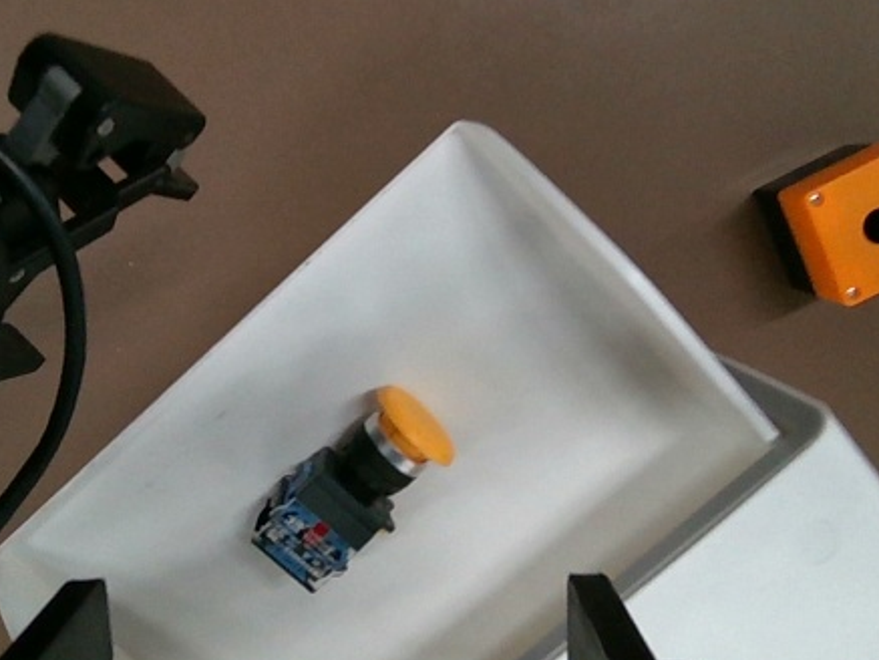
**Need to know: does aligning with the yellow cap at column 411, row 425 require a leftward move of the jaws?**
No.

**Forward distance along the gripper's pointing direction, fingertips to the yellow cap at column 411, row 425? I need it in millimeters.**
That'd be 119 mm.

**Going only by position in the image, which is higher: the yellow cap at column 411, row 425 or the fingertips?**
In the image, the yellow cap at column 411, row 425 appears higher than the fingertips.

